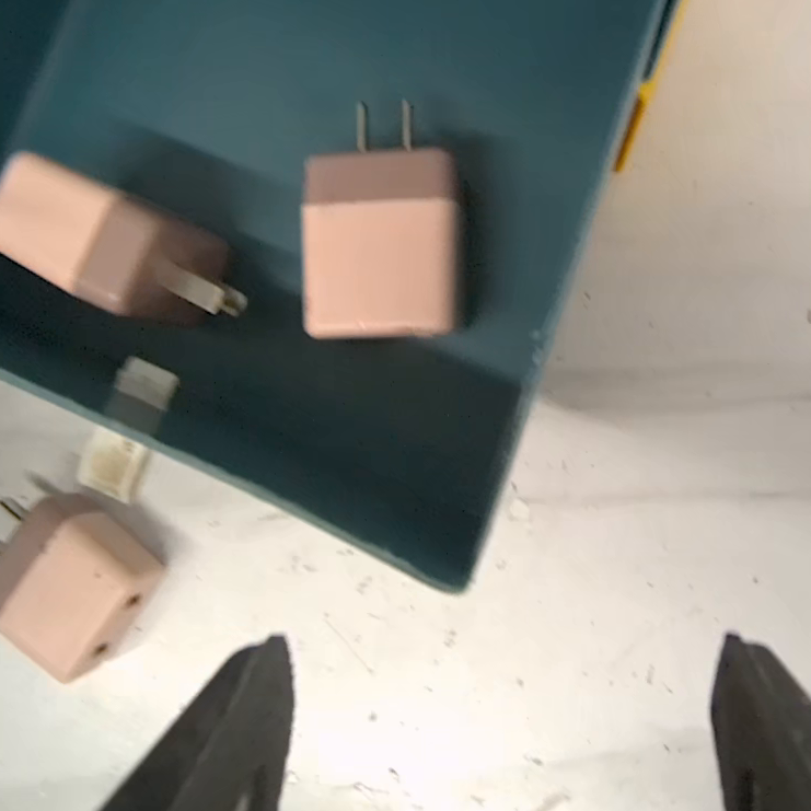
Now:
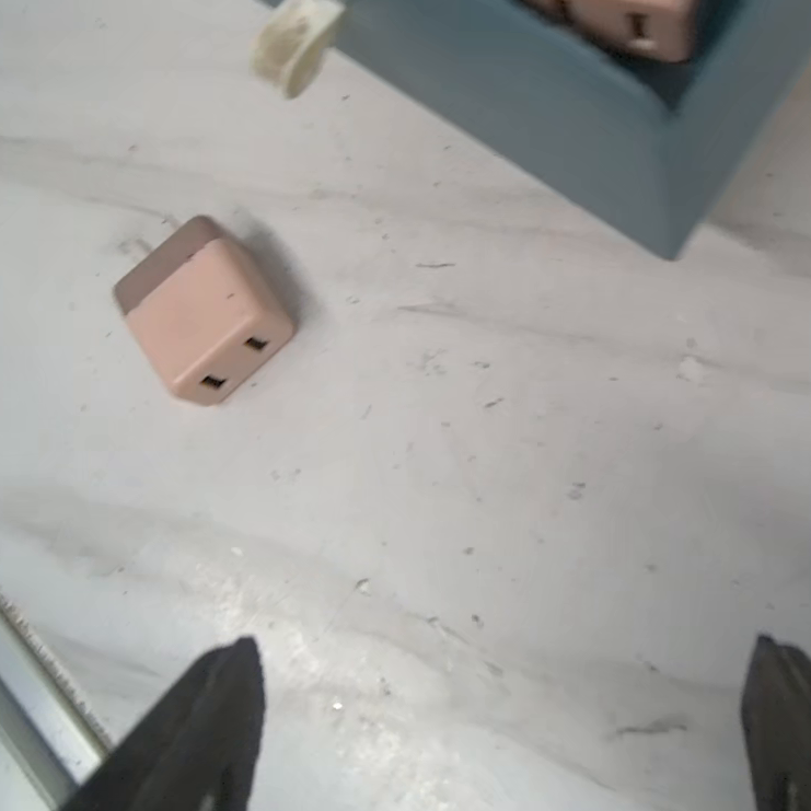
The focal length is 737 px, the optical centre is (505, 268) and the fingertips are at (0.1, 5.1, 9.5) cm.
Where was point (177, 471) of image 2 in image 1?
[85, 733]
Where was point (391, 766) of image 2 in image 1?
out of view
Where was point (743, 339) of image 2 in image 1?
[553, 474]
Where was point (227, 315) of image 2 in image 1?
[98, 592]
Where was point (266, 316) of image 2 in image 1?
[137, 580]
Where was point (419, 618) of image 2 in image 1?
[344, 788]
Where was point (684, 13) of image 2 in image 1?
[445, 339]
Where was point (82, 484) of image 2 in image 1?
out of view
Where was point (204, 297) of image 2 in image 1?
[70, 582]
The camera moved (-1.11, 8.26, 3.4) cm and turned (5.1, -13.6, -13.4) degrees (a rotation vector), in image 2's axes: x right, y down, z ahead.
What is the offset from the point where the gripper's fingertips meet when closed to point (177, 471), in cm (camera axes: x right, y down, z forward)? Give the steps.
In image 1: (85, 733)
Lens distortion: small, but non-square pixels can throw off triangulation
Depth ~ 24.3 cm
Right of the camera ~ -10.8 cm
Down from the camera ~ 6.2 cm
From the fingertips = (right, down, depth) - fingertips = (-10.8, 6.2, 24.3) - (0.1, 5.1, 9.5) = (-10.9, 1.1, 14.8) cm
Between the fingers? no
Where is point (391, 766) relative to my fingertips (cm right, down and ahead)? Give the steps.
In image 1: out of view, so can't triangulate
Depth ~ 20.0 cm
Right of the camera ~ -3.1 cm
Down from the camera ~ 12.6 cm
From the fingertips = (right, down, depth) - fingertips = (-3.1, 12.6, 20.0) - (0.1, 5.1, 9.5) = (-3.2, 7.5, 10.5) cm
Between the fingers? no
